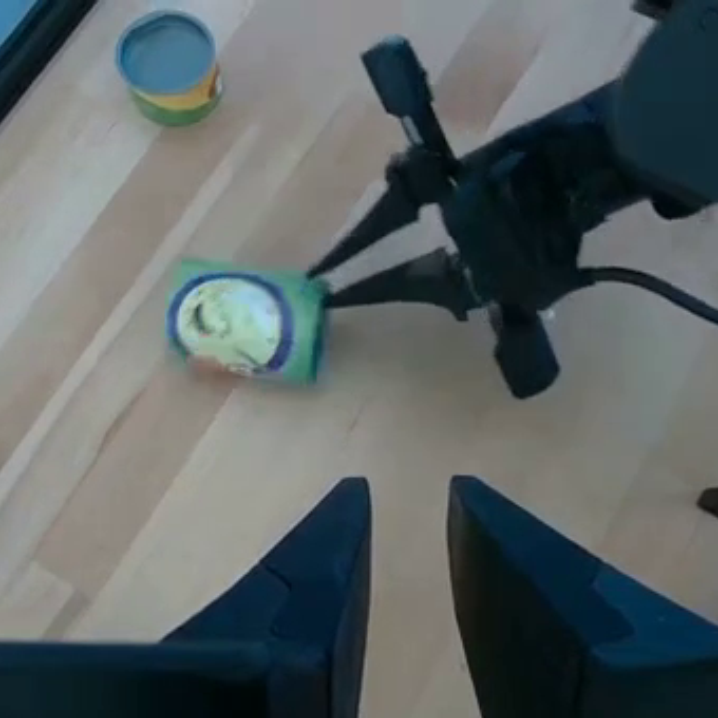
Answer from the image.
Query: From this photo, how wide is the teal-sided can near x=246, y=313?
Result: The teal-sided can near x=246, y=313 measures 6.1 cm across.
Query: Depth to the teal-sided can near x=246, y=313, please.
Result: In camera coordinates, the teal-sided can near x=246, y=313 has a depth of 38.5 cm.
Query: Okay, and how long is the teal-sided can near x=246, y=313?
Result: End to end, the teal-sided can near x=246, y=313 spans about 9.0 cm.
